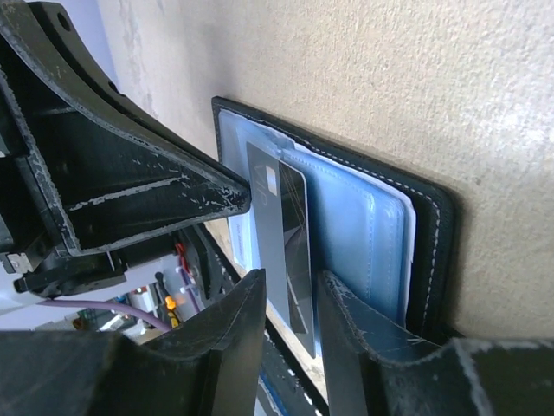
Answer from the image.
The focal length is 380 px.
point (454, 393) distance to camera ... 3 centimetres
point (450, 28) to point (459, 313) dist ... 7 centimetres
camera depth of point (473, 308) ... 9 centimetres
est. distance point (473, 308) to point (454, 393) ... 7 centimetres
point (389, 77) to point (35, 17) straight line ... 13 centimetres
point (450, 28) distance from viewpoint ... 8 centimetres
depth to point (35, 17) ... 14 centimetres
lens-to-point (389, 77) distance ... 10 centimetres
